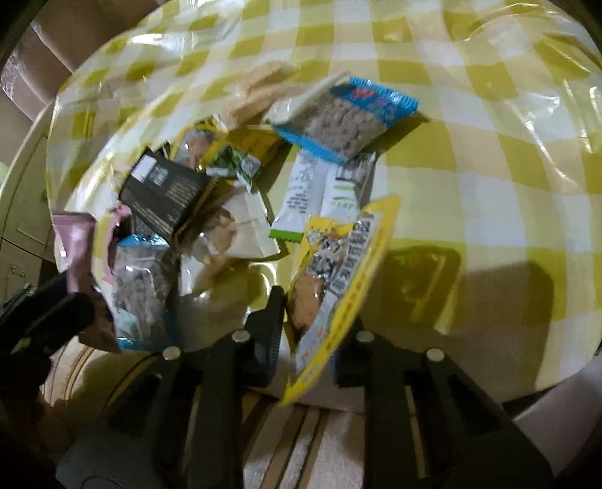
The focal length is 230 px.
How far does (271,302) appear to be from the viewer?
0.336ft

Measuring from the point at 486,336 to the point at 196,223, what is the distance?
221 millimetres

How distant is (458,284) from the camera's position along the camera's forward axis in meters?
0.12

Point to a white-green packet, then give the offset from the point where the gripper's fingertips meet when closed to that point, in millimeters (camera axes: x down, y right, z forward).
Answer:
[327, 195], offset (-63, 14, 29)

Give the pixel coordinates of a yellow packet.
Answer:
(335, 271)

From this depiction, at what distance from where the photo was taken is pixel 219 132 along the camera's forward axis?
0.649 feet

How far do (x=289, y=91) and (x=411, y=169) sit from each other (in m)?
0.14

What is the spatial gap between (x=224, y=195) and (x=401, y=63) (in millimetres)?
246

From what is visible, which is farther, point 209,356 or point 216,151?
point 216,151

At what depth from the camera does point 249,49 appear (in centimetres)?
27.2

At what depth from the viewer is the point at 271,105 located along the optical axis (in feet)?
0.61

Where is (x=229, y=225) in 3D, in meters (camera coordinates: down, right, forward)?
(-0.006, -0.055, 0.162)

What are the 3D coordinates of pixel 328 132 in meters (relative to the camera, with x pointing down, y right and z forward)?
(-0.075, 0.017, 0.160)

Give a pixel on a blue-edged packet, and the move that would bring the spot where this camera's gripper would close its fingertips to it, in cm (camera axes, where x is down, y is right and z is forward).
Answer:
(346,116), offset (-12.6, 3.0, 3.0)

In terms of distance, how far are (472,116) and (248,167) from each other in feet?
0.70

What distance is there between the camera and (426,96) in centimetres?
17.5

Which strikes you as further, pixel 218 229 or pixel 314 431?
pixel 218 229

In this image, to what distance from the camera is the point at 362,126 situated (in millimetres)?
155

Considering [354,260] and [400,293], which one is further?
[400,293]

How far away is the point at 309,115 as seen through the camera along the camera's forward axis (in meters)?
0.17
